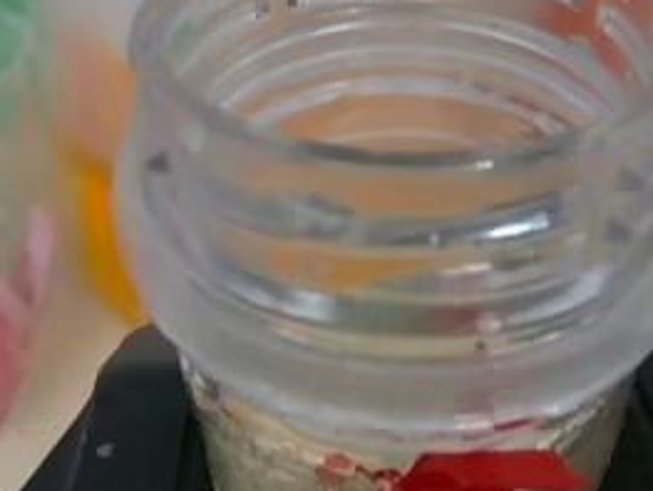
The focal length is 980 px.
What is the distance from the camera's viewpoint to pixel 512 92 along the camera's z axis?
7.9cm

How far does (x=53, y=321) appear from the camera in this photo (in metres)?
0.346

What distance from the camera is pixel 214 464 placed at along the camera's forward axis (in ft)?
0.234

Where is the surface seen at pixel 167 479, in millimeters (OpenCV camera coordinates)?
(-10, 15, 63)

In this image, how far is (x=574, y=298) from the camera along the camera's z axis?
0.201 ft

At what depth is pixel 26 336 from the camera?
315mm

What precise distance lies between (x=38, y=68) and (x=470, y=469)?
24.8 cm

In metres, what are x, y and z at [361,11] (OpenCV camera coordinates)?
(0.003, -0.019, 0.077)

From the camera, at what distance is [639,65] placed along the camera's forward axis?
0.230 feet

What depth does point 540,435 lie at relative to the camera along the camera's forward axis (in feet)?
0.211

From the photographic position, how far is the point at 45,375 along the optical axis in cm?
32.8

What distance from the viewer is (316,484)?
2.58 inches

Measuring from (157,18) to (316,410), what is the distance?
0.100ft

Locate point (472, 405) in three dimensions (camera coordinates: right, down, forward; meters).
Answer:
(0.009, 0.010, 0.061)
